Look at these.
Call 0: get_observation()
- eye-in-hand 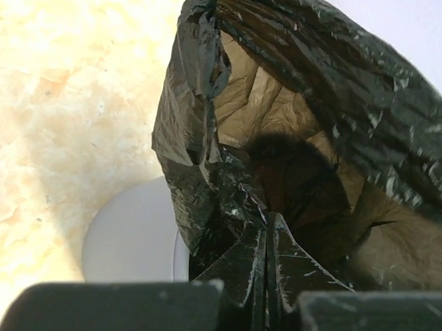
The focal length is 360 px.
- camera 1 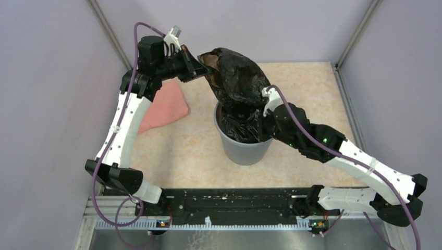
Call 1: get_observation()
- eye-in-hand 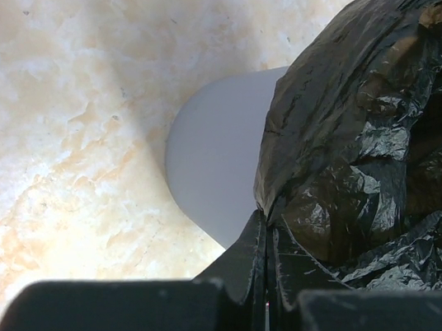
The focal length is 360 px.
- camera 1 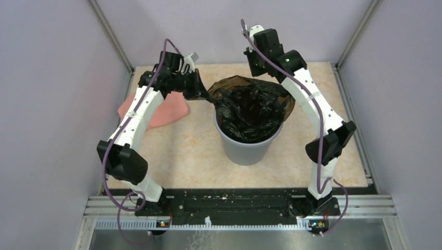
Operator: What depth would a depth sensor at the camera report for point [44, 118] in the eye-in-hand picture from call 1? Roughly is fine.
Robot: About 335 mm
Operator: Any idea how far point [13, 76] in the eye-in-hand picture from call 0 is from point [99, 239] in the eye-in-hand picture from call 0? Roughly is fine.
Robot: About 220 mm
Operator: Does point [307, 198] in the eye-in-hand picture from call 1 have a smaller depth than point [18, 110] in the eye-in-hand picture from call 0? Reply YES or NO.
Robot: YES
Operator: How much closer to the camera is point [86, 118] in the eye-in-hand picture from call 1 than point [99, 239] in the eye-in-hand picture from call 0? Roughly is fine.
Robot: 107 mm
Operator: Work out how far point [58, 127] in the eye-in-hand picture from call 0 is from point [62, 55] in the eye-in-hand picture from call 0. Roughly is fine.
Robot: About 97 mm
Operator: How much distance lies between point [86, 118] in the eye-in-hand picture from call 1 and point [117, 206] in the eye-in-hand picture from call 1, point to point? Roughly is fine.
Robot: About 93 mm
